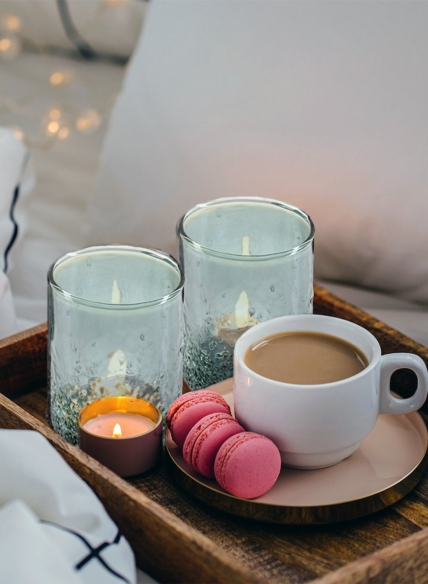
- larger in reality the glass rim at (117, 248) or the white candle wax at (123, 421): the glass rim
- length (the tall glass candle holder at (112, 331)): 12.2 centimeters
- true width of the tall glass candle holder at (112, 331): 8.2 centimeters
